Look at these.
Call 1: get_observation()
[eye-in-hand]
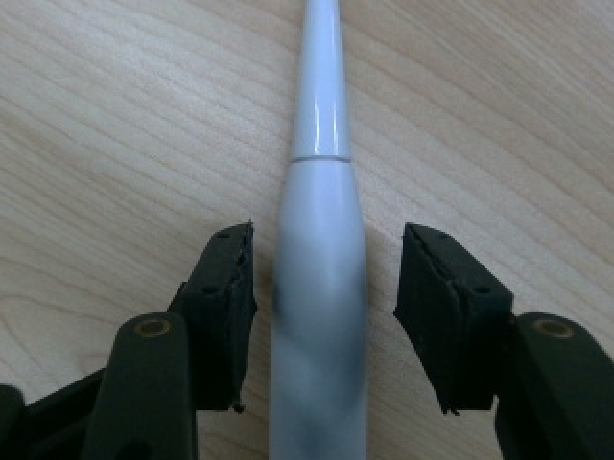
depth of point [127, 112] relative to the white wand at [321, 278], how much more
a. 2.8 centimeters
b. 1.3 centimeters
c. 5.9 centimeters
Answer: a. 2.8 centimeters
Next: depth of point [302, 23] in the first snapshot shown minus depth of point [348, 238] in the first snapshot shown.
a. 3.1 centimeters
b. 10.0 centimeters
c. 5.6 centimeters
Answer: a. 3.1 centimeters
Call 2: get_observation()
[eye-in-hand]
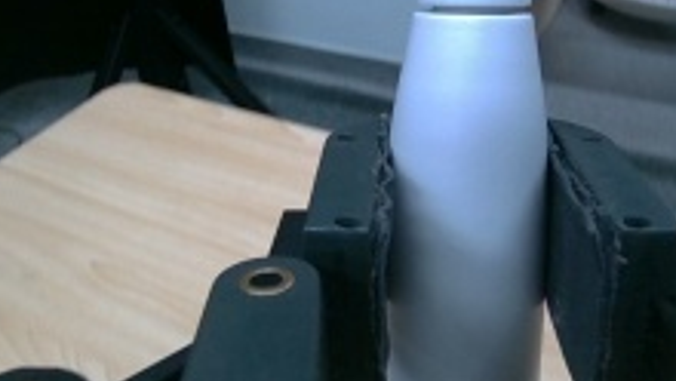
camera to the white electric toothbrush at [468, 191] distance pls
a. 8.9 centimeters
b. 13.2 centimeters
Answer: a. 8.9 centimeters
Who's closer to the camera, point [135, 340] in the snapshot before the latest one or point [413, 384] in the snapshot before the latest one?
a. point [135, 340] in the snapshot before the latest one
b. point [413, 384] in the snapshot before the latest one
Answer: a. point [135, 340] in the snapshot before the latest one
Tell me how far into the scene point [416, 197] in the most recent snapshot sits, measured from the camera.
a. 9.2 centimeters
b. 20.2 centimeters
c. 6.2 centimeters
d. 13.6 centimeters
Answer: a. 9.2 centimeters
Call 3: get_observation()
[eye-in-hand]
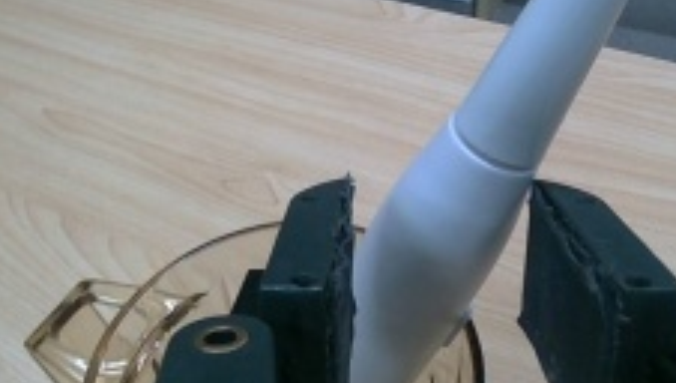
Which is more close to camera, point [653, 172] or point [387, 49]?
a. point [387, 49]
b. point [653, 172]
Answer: b. point [653, 172]
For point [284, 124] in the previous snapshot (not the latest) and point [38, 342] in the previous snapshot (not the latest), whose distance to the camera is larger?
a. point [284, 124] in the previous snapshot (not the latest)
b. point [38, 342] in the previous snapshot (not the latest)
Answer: a. point [284, 124] in the previous snapshot (not the latest)
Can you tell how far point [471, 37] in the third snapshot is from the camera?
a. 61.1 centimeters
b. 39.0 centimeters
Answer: b. 39.0 centimeters
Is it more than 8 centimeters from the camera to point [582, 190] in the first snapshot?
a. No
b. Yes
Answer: b. Yes
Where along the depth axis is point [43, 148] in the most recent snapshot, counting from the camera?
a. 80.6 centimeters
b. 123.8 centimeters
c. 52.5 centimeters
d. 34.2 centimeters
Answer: d. 34.2 centimeters
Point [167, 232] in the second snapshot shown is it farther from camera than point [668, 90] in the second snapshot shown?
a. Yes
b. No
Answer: b. No
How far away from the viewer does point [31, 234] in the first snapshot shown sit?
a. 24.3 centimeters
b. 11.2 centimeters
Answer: b. 11.2 centimeters
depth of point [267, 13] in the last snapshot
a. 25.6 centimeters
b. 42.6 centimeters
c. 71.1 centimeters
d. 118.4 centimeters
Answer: b. 42.6 centimeters
